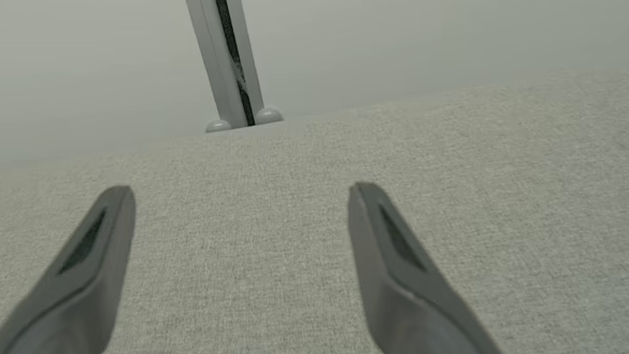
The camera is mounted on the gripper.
depth at pixel (124, 60): 0.641 m
depth at pixel (86, 78): 0.647 m
depth at pixel (76, 104): 0.667 m
depth at pixel (287, 99): 0.699 m
